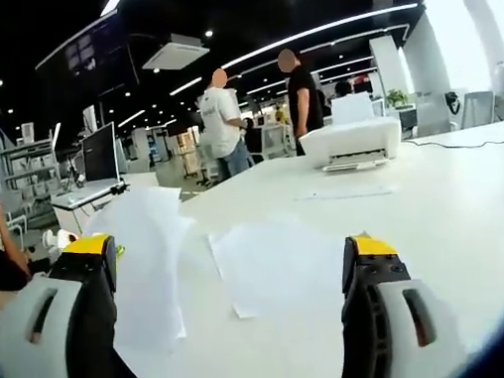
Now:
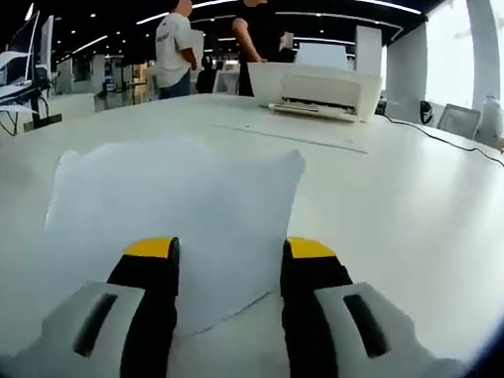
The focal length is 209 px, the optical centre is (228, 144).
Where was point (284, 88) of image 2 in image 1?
[330, 151]
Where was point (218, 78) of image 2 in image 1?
[264, 136]
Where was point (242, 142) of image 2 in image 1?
[316, 209]
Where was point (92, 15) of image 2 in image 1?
[127, 94]
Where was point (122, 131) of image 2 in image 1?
[231, 217]
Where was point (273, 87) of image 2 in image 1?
[322, 153]
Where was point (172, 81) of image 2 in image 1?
[228, 151]
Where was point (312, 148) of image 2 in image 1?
[358, 201]
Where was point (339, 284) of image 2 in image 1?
on the gripper
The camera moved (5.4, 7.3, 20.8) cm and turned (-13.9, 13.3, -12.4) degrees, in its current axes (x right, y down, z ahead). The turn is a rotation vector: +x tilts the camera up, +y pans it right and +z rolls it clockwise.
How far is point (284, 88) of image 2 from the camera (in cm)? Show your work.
Match in image 1: (330, 151)
Lens distortion: too large to triangulate
Depth ≈ 63.2 cm
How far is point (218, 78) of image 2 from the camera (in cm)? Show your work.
Match in image 1: (264, 136)
Lens distortion: small
Corrected for the turn = (264, 136) rotated by (13.9, -13.3, 12.4) degrees = (222, 87)
Parallax in y = 87 − 78 = 9 px, too small to triangulate
Depth ≈ 264.9 cm
